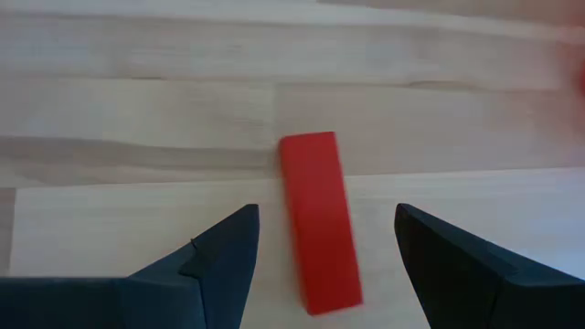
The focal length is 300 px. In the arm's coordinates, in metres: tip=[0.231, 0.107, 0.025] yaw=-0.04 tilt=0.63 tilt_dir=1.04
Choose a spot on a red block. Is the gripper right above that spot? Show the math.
Red block: at (319, 219)
Where the gripper would land: (303, 220)
Offset right in the picture ≈ 0.007 m
Offset up in the picture ≈ 0.000 m
Picture right, in the arm's axes = (cos(yaw), sin(yaw)) = (cos(-0.04), sin(-0.04)) = (0.999, -0.040)
Picture up, in the arm's axes = (-sin(yaw), cos(yaw)) = (0.040, 0.999)
Move = offset right × picture right + offset up × picture up = 0.007 × (0.999, -0.040) + 0.000 × (0.040, 0.999) = (0.007, 0.000) m
New position = tip + move = (0.231, 0.107) + (0.007, 0.000) = (0.238, 0.107) m
Length of the move = √(0.007² + 0.000²) = 0.007 m
Lined up (within 0.02 m)? 0.007 < 0.02, so yes
